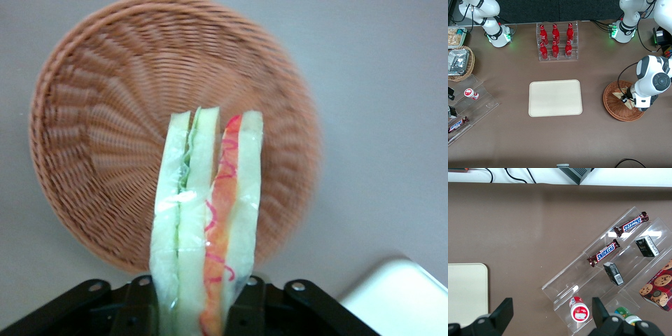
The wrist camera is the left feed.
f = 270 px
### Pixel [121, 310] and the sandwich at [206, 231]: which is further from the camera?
sandwich at [206, 231]

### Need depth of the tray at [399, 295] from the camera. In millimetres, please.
353

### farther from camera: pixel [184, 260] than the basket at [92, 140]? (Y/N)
N

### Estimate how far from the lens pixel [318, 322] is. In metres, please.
0.093

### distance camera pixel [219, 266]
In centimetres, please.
11.0

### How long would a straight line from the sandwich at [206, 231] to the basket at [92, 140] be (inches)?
10.1

